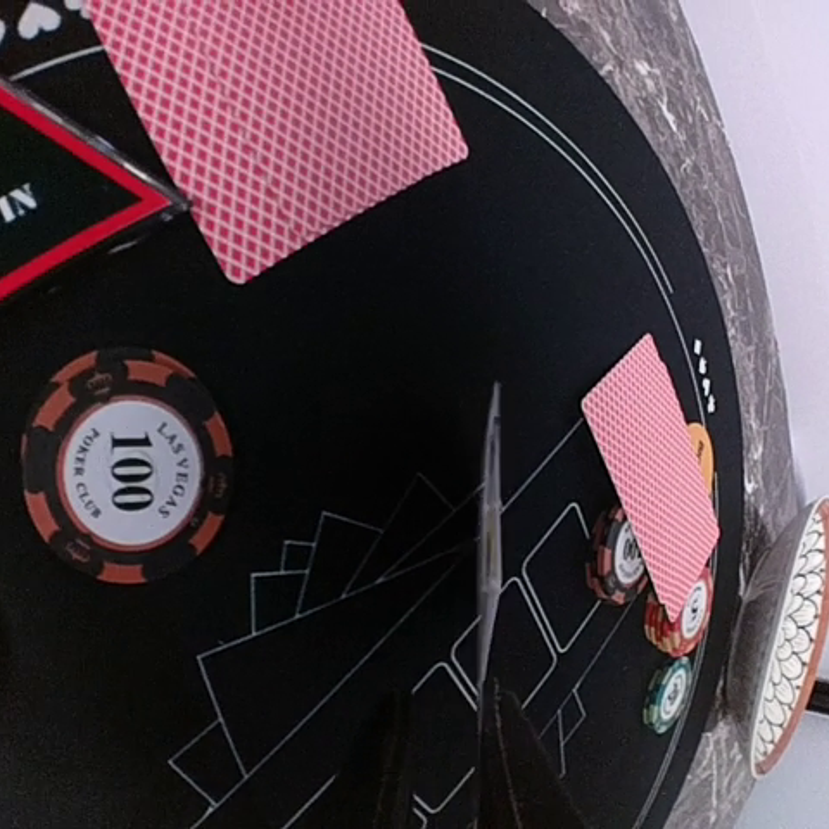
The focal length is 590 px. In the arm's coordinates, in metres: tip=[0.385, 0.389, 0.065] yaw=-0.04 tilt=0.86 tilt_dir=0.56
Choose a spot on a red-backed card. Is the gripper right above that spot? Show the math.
Red-backed card: pixel (634, 413)
Going straight down, the gripper lands at: (309, 643)
Gap right in the image ≈ 0.132 m
Gap up in the image ≈ 0.051 m
Image right, in the arm's axes = (cos(yaw), sin(yaw)) = (cos(-0.04), sin(-0.04)) = (0.999, -0.040)
Image up, in the arm's axes = (-sin(yaw), cos(yaw)) = (0.040, 0.999)
Move = gap right × image right + gap up × image up = 0.132 × (0.999, -0.040) + 0.051 × (0.040, 0.999) = (0.134, 0.046) m
Goal = tip + move = (0.385, 0.389) + (0.134, 0.046) = (0.519, 0.435) m
Length of the move = √(0.134² + 0.046²) = 0.142 m
Lined up (within 0.02 m)? 0.142 ≥ 0.02, so no
